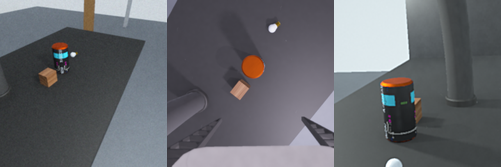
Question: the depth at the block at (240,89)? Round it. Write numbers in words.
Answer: Forty-eight centimetres

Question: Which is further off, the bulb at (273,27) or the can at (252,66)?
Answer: The bulb

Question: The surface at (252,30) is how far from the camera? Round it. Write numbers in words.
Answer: Forty-nine centimetres

